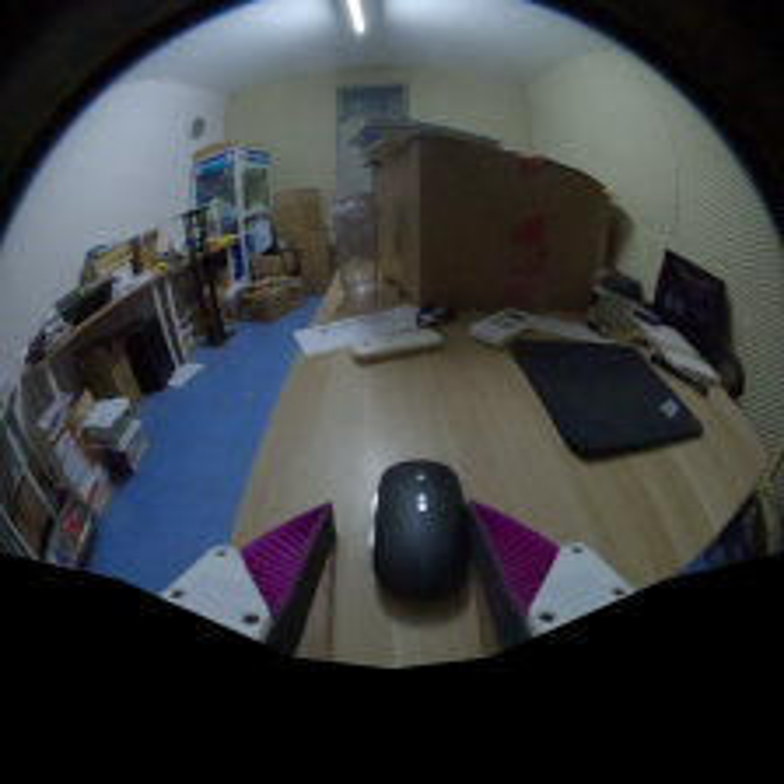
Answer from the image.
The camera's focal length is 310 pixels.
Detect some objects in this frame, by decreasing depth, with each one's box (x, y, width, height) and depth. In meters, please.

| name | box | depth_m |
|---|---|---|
| brown cardboard box | [301, 245, 35, 53] | 2.915 |
| brown cardboard box | [252, 256, 35, 24] | 2.668 |
| large cardboard box | [273, 189, 49, 49] | 2.619 |
| brown cardboard box | [238, 284, 66, 38] | 2.390 |
| white shelving rack | [192, 147, 81, 137] | 2.277 |
| clear plastic jar | [332, 192, 46, 106] | 0.489 |
| white paper sheet | [528, 315, 81, 28] | 0.478 |
| white paper sheet | [294, 304, 122, 53] | 0.436 |
| large cardboard box | [374, 136, 235, 176] | 0.431 |
| white calculator | [469, 308, 59, 38] | 0.423 |
| white power strip | [350, 329, 91, 35] | 0.385 |
| black mouse pad | [511, 340, 193, 115] | 0.289 |
| black computer mouse | [371, 462, 98, 136] | 0.145 |

